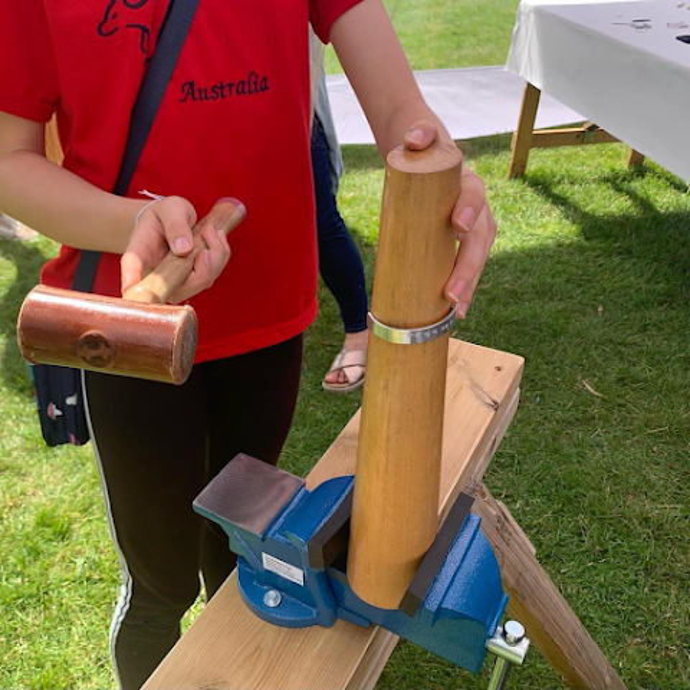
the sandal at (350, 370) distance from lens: 75 inches
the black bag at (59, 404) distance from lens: 44 inches
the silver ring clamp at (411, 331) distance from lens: 34 inches
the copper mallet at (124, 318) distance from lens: 34 inches
